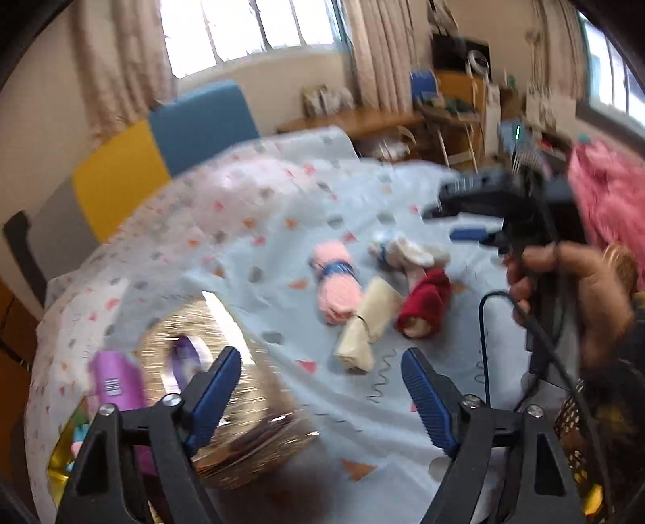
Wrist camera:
**Give the depth of pixel 200,302 relative to the camera.
(A) 36.5 cm
(B) 14.8 cm
(C) 23.3 cm
(D) 9.5 cm**
C

**How far is it from pixel 171,375 over to pixel 200,302?
(A) 15.5 cm
(B) 8.3 cm**
B

**Which is nearest the camera out of pixel 481,390 and pixel 440,94?
(A) pixel 440,94
(B) pixel 481,390**
B

